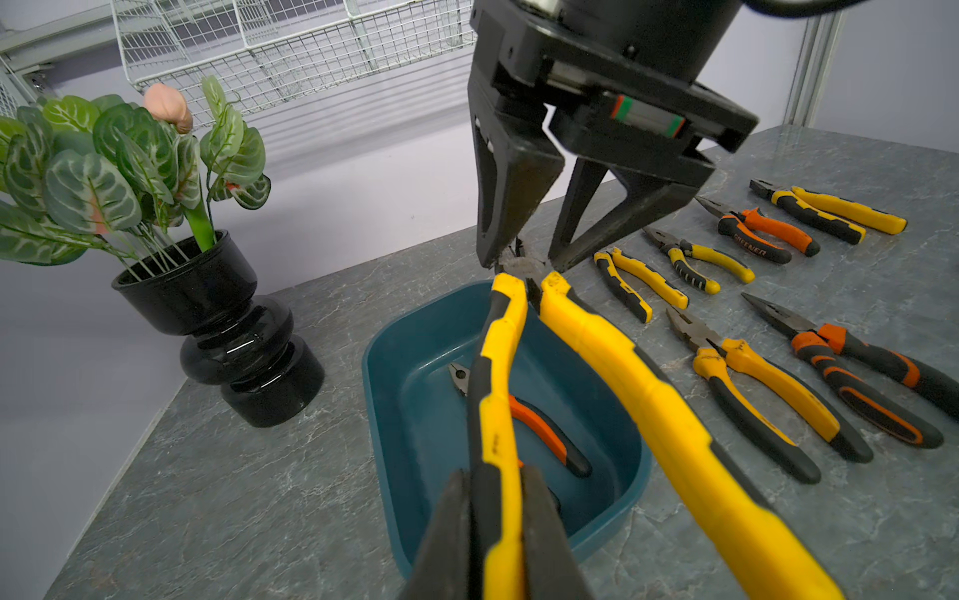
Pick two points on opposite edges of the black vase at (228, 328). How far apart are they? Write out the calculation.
Real size ≈ 17.7 cm
Edge pixels: (176, 267), (299, 411)
Apparent size = sqrt((299 - 176)^2 + (411 - 267)^2) = 189 px
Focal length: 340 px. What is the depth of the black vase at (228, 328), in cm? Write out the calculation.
Distance from the camera = focal length * real size / apparent size = 340 * 17.7 / 189 = 31.8 cm
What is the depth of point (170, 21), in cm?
41.5
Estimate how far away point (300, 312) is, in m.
0.544
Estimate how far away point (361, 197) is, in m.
0.598
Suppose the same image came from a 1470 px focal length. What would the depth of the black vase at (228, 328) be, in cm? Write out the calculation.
Distance from the camera = focal length * real size / apparent size = 1470 * 17.7 / 189 = 137.7 cm
